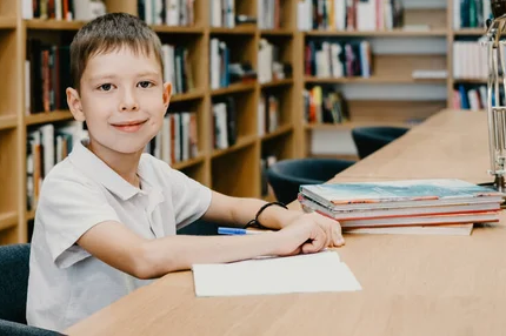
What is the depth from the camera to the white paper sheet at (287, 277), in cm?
120.9
